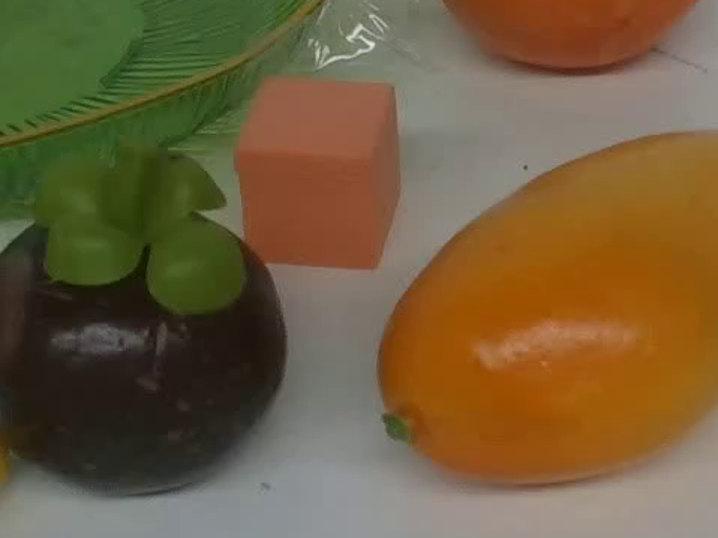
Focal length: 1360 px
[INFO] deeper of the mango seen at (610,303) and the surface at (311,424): The surface at (311,424)
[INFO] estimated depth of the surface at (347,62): 0.456 m
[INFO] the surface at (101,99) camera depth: 0.435 m
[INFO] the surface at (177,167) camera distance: 0.288 m
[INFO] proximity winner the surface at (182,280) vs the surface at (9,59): The surface at (182,280)
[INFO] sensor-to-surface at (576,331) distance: 0.276 m
